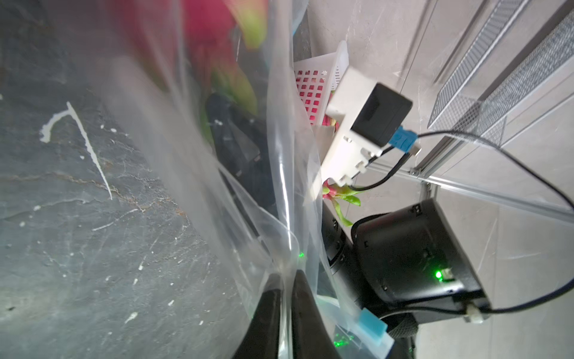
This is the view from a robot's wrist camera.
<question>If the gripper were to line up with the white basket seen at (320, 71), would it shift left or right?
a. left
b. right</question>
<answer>b.</answer>
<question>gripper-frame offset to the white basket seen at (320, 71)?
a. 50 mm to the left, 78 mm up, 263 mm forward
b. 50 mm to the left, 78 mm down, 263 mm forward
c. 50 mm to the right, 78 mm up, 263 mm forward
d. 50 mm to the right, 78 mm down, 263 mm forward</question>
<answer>c.</answer>
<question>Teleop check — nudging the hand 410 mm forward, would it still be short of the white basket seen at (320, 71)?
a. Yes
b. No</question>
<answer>b.</answer>
